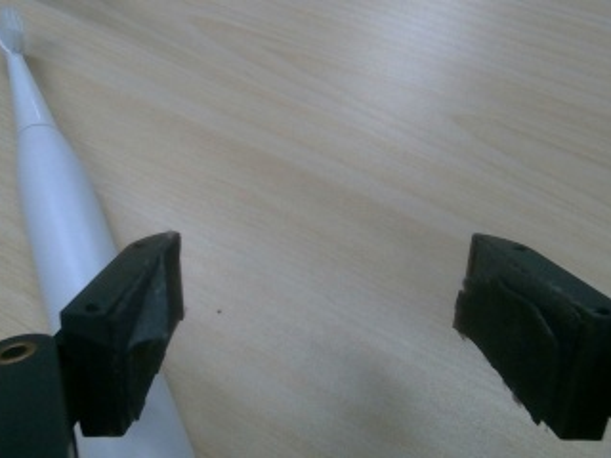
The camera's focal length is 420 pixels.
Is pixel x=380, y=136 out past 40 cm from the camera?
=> No.
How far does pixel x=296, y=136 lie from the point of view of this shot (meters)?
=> Maybe 0.188 m.
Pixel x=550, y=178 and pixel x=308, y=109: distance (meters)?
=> Looks like 0.114 m.
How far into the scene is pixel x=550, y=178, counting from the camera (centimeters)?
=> It's roughly 19.1 cm from the lens.
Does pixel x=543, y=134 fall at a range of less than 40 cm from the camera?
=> Yes.
